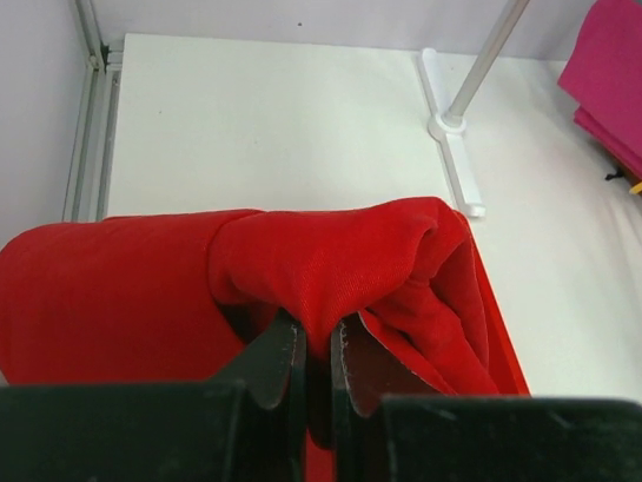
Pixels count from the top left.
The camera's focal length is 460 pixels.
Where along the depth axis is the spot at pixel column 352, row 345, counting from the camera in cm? Around 9.5 centimeters.
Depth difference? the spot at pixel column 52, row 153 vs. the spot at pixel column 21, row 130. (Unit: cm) Around 8.5 centimeters.
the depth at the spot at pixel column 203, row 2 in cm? Around 73.6 centimeters.
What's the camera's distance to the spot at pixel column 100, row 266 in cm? Around 16.3 centimeters.
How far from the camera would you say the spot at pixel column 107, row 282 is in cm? Around 15.9 centimeters.
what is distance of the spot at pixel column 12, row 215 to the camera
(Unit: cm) Around 45.4 centimeters.
